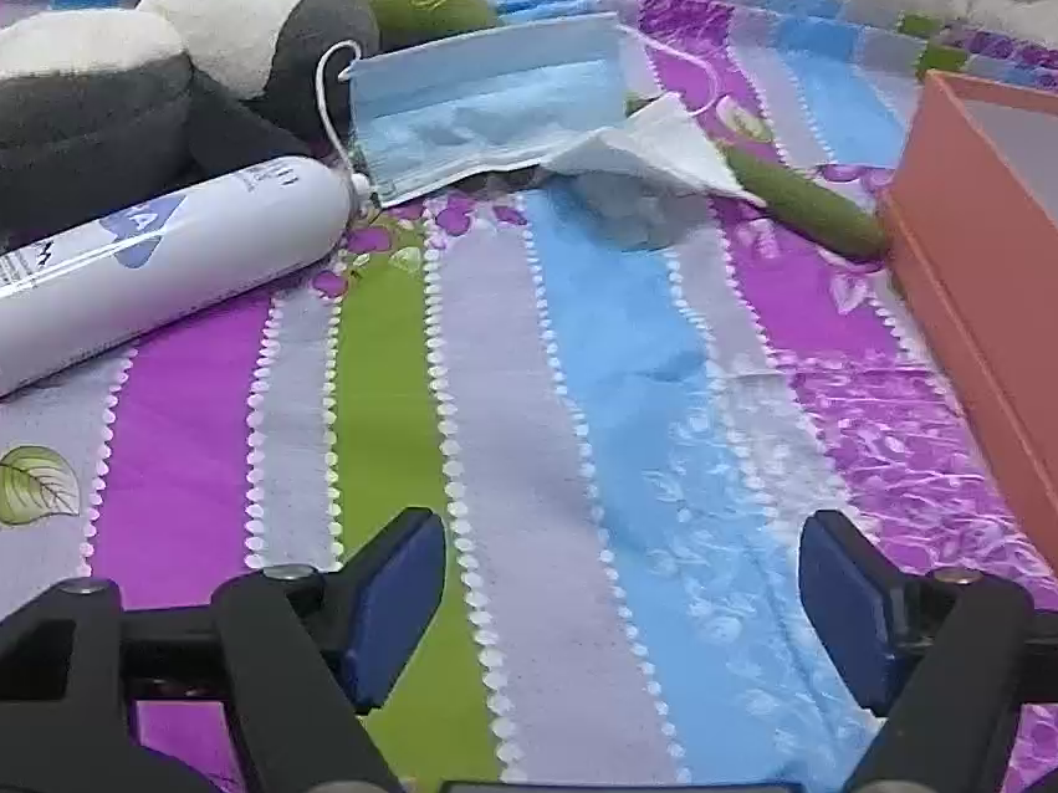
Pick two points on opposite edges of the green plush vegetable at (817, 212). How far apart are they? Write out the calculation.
Real size ~ 11.7 cm
Opposite edges: (725, 160), (886, 252)
Size in the image = sqrt((886 - 725)**2 + (252 - 160)**2) = 185 px
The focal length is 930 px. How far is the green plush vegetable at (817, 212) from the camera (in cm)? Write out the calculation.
Depth = focal length * real size / size in the image = 930 * 11.7 / 185 = 58.8 cm
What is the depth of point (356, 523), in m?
0.344
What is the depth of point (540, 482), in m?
0.379
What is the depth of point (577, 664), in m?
0.315
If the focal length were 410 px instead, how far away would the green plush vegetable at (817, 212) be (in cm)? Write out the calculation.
Depth = focal length * real size / size in the image = 410 * 11.7 / 185 = 25.9 cm
